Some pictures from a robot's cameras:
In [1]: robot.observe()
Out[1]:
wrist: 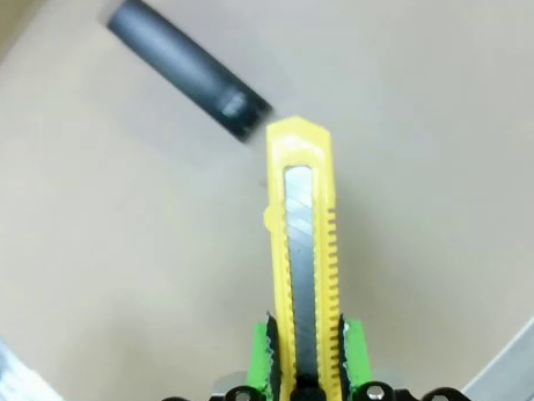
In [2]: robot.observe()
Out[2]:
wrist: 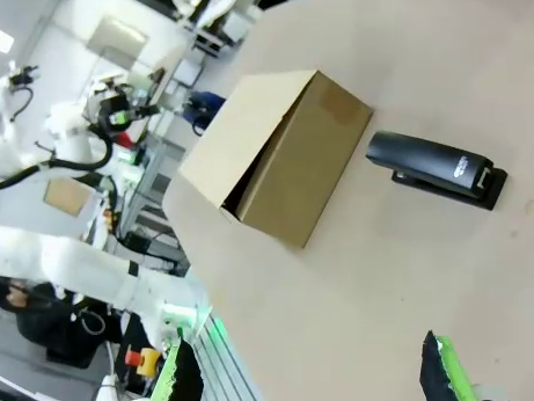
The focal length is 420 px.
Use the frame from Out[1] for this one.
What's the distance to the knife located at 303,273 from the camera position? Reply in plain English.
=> About 13.5 centimetres.
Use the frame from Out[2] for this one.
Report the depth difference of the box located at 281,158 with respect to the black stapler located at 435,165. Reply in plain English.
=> Something like 14.1 centimetres.
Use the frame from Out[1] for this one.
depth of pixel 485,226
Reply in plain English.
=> Close to 28.4 centimetres.
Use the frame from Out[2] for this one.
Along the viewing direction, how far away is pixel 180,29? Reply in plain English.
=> I'd say 570.1 centimetres.
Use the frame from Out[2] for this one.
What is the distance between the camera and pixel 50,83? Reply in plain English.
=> Approximately 524.7 centimetres.
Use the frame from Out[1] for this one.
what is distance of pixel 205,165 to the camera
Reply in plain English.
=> The camera is 29.6 centimetres from pixel 205,165.
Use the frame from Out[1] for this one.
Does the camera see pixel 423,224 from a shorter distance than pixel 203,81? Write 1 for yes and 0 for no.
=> 0
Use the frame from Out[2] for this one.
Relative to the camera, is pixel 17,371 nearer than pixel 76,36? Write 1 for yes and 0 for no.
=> 1
